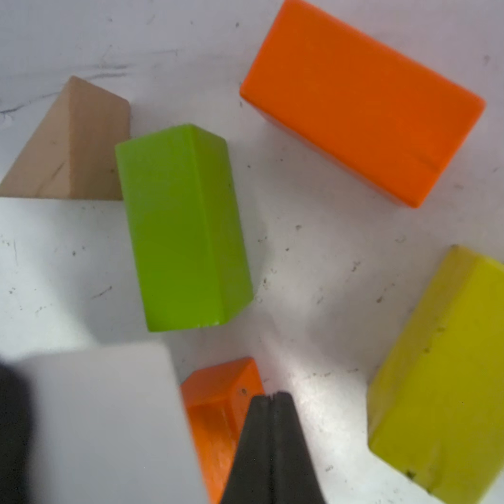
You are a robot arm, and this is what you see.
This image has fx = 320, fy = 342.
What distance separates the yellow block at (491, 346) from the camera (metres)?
0.08 metres.

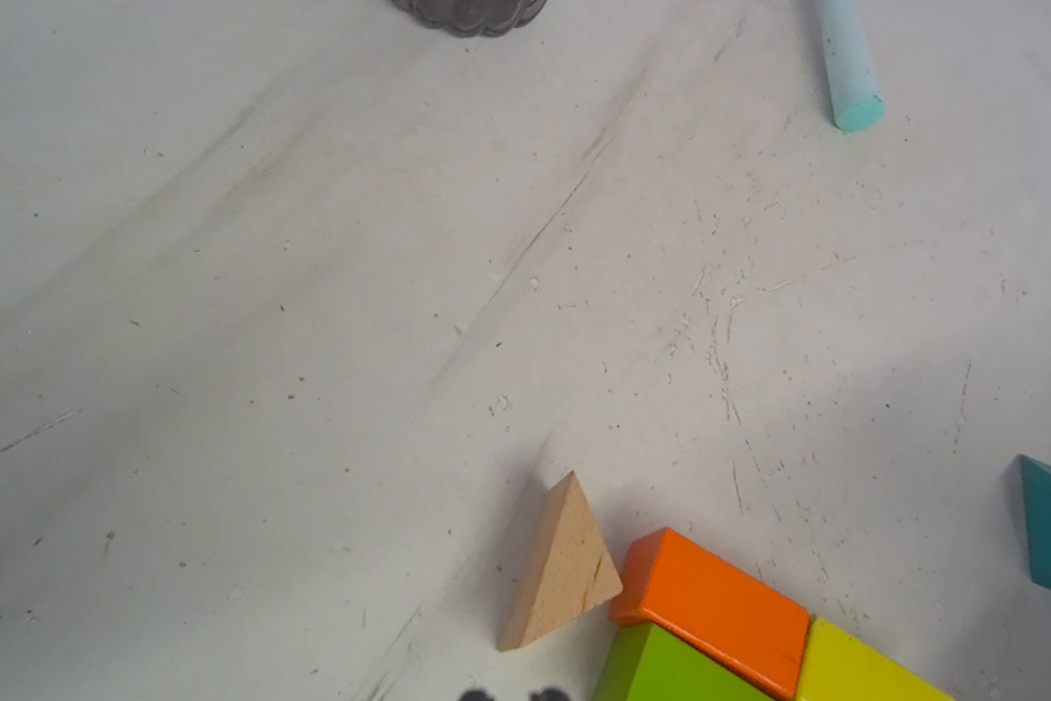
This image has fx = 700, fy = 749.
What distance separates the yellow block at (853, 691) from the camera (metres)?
0.24 metres.

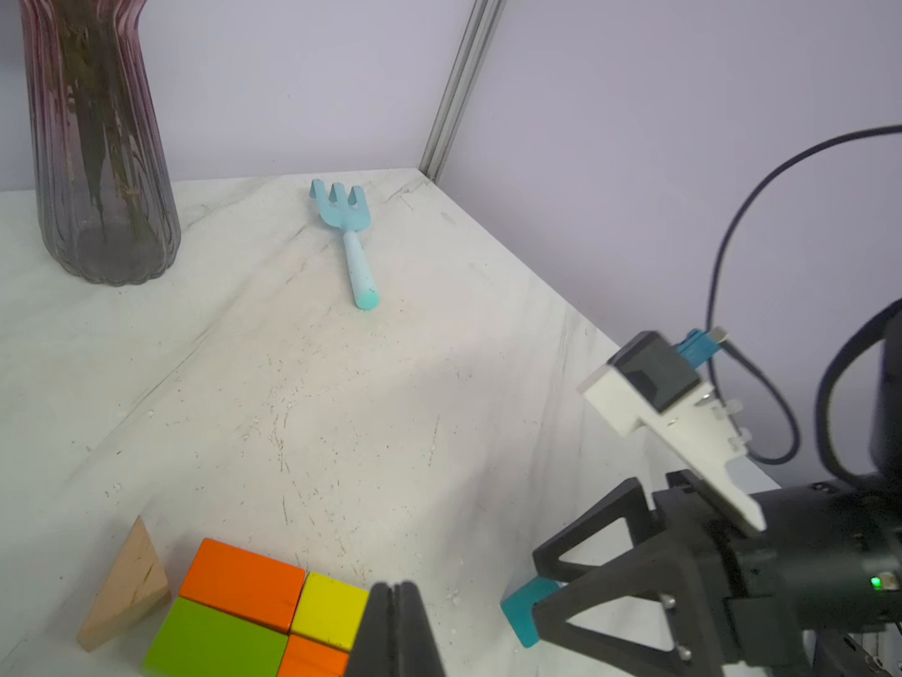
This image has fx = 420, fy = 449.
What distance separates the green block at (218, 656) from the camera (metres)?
0.20 metres.

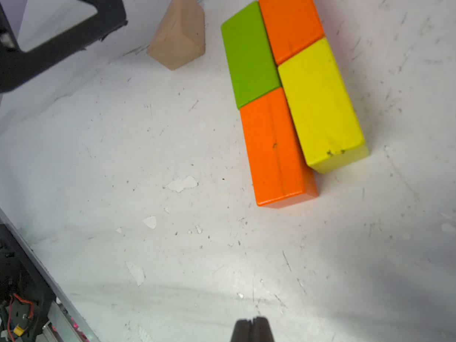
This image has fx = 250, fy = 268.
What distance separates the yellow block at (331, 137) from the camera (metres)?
0.13 metres.

